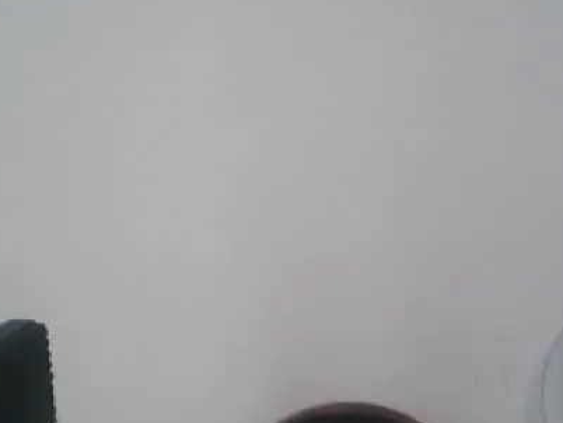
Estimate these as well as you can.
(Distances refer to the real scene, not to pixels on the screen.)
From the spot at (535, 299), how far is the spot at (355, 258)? Roughly 74 millimeters
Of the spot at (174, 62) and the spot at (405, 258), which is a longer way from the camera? The spot at (174, 62)
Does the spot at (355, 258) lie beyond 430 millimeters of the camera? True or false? False
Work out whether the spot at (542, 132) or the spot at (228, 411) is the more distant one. The spot at (542, 132)
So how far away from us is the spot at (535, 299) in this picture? Roughly 276 millimeters
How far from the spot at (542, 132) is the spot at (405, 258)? Roughly 101 millimeters
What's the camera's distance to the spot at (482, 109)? Roughly 338 millimeters
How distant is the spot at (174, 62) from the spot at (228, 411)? Roughly 190 millimeters
